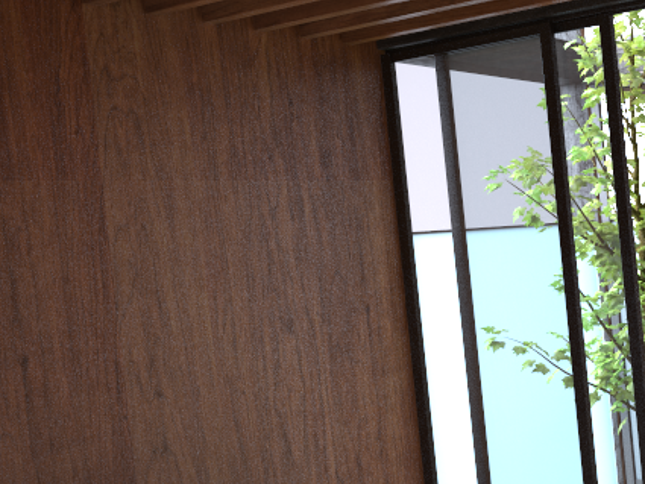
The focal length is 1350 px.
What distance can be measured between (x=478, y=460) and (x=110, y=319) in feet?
6.21

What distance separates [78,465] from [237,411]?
0.75 metres

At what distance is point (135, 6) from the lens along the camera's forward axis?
14.4ft

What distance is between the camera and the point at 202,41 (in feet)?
15.3

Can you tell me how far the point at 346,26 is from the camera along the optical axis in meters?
5.00

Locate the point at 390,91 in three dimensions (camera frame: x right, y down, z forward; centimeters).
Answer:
(28, -61, 555)

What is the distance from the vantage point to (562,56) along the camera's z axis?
17.0 ft

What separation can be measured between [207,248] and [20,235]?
0.80 meters

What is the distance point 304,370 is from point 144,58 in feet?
4.20

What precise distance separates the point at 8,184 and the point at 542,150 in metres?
2.17

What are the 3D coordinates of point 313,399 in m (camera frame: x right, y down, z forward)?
(-0.03, 0.58, 4.96)

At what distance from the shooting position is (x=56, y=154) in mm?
4056

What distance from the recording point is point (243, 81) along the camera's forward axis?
15.8 ft

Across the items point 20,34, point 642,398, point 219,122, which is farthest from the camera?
point 642,398

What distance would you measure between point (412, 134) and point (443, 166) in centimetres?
20

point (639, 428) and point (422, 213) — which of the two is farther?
point (422, 213)

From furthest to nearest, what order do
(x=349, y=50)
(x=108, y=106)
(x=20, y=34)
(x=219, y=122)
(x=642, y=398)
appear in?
1. (x=349, y=50)
2. (x=642, y=398)
3. (x=219, y=122)
4. (x=108, y=106)
5. (x=20, y=34)

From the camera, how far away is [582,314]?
516 cm

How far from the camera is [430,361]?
551 cm

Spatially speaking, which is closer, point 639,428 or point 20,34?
point 20,34

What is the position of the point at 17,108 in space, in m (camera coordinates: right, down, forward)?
(-0.86, -0.38, 3.95)

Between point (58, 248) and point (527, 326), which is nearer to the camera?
point (58, 248)

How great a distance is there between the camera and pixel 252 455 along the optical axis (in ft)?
15.2
